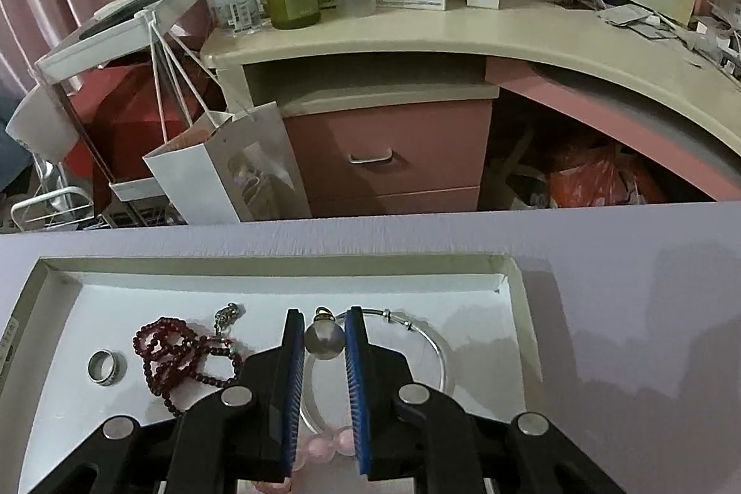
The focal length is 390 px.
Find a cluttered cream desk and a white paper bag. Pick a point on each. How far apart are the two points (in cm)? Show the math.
Cluttered cream desk: pixel (451, 29), depth ≈ 43.5 cm
White paper bag: pixel (225, 180), depth ≈ 48.6 cm
Offset in the image plane ≈ 34.9 cm
Depth offset = 48.6 - 43.5 = 5.1 cm
Distance = √(offset in the image plane² + depth offset²) = √(34.9² + 5.1²) = 35.3 cm
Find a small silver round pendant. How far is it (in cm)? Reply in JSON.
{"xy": [324, 339], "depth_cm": 12.9}
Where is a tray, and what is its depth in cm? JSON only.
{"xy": [11, 337], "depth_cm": 18.5}
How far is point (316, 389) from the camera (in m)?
0.17
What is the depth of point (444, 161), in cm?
60.7
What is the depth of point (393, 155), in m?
0.60
